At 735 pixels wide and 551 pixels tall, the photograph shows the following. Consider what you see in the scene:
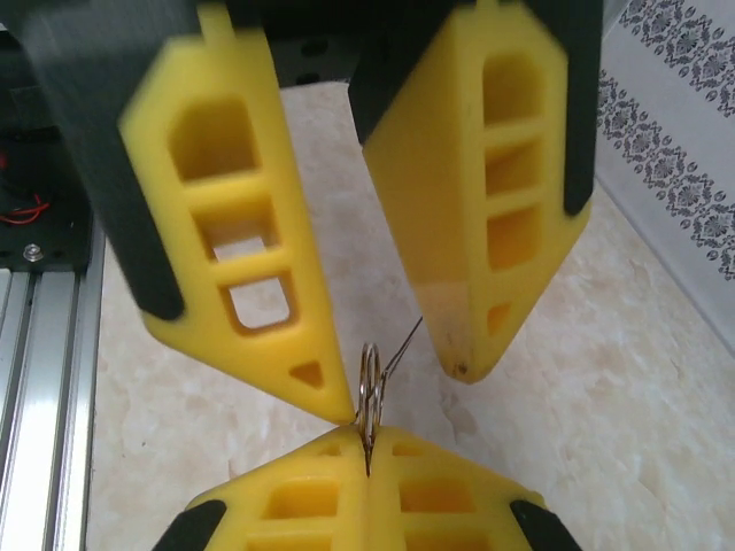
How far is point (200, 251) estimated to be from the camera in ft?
0.200

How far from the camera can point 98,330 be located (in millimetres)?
339

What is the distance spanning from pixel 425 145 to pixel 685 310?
668 millimetres

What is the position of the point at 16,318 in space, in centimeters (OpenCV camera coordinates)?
(-25.4, 2.8, 32.3)

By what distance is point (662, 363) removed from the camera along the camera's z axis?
519 mm

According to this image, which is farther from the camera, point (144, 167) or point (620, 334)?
point (620, 334)

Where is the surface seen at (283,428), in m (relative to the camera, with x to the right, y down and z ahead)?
(-0.063, 0.111, 0.337)

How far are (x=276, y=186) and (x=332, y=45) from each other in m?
0.054

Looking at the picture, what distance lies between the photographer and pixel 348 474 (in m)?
0.071

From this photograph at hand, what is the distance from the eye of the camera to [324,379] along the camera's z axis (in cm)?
7.4

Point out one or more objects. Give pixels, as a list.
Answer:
- keyring (369,372)

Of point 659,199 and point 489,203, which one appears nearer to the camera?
point 489,203

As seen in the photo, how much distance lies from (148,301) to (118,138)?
2.1 cm

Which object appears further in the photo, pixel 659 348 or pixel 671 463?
pixel 659 348

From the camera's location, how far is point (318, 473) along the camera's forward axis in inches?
2.83

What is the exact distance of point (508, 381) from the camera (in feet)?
1.418

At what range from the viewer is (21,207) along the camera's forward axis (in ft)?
1.202

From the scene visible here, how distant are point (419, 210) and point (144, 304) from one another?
5.3cm
